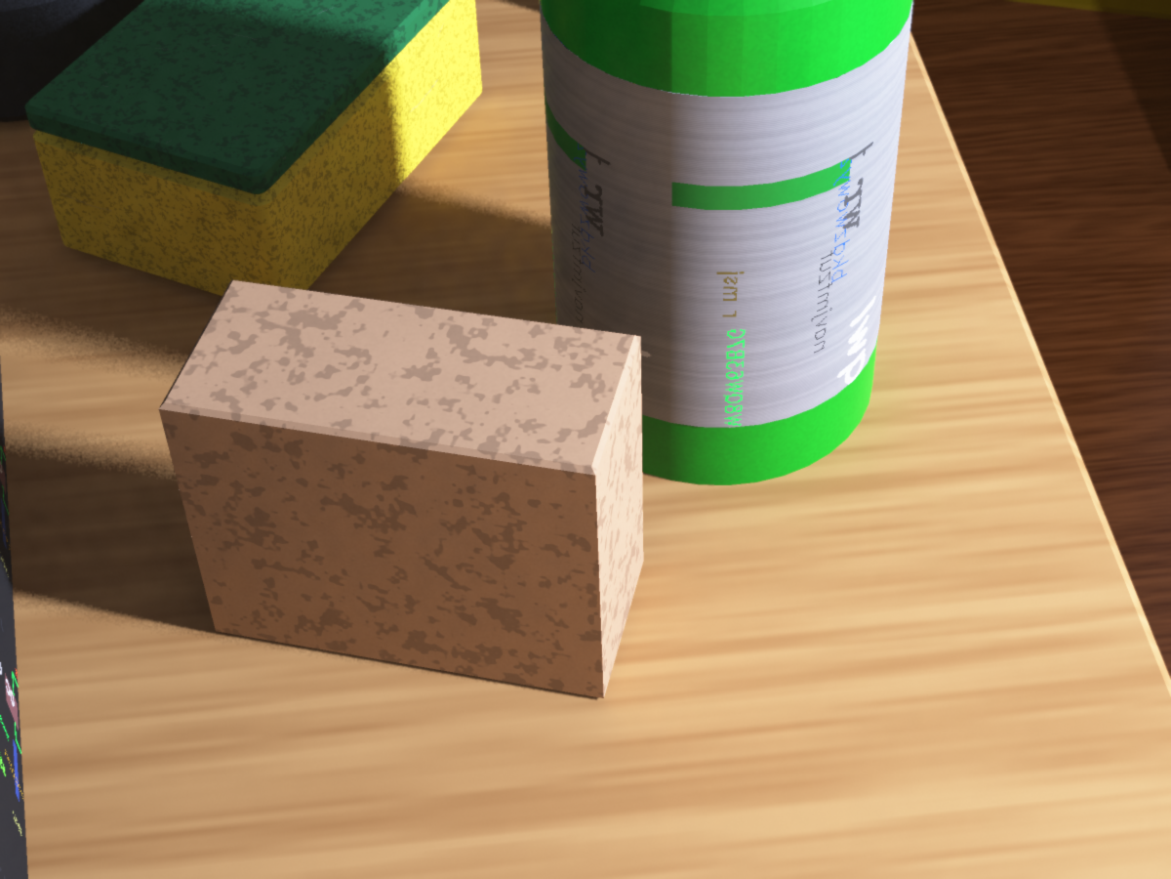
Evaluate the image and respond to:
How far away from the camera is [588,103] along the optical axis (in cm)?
30.7

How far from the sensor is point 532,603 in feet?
1.006

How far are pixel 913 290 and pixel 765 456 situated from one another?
0.063m

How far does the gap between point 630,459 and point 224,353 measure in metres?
0.067

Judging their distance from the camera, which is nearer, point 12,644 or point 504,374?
point 504,374

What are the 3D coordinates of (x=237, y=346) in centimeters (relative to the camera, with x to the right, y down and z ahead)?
(-5.5, -1.5, 30.3)

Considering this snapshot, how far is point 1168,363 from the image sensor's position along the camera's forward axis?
174.1 cm

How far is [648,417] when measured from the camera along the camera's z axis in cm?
34.7

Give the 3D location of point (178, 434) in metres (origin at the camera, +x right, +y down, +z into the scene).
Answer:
(-0.063, -0.001, 0.298)

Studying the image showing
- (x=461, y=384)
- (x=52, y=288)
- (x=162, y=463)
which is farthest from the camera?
(x=52, y=288)

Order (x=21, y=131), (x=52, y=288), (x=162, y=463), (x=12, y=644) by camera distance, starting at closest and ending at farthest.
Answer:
(x=12, y=644)
(x=162, y=463)
(x=52, y=288)
(x=21, y=131)

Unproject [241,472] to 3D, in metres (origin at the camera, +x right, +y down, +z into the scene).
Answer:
(-0.054, 0.005, 0.301)

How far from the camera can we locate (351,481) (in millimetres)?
296

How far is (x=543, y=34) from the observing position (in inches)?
12.41

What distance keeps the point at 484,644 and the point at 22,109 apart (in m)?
0.195

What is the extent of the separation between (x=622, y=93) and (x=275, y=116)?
0.102 m

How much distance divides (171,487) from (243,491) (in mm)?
59

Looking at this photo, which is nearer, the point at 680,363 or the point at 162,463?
the point at 680,363

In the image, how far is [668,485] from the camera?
1.164ft

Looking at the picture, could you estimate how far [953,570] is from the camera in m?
0.338

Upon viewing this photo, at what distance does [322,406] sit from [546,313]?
104mm

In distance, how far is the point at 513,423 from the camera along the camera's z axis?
0.949 ft

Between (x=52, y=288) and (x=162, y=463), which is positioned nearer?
(x=162, y=463)
